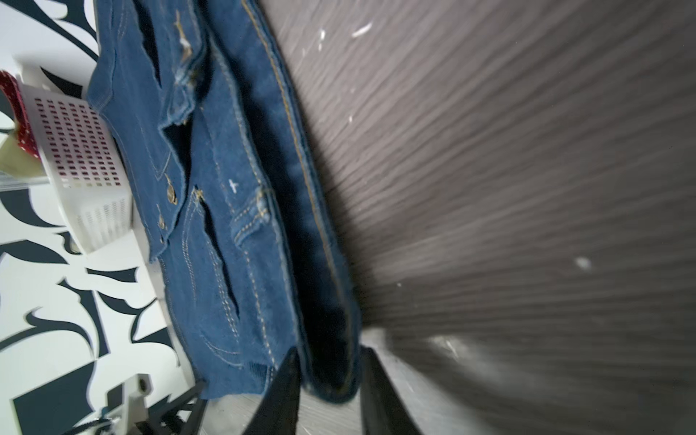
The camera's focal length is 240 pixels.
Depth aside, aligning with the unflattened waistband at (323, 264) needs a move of 0.003 metres left and 0.027 metres up.
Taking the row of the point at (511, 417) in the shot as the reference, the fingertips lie above it.
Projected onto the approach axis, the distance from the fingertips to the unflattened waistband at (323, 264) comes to 0.020 metres.
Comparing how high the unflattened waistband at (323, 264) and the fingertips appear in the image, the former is higher.
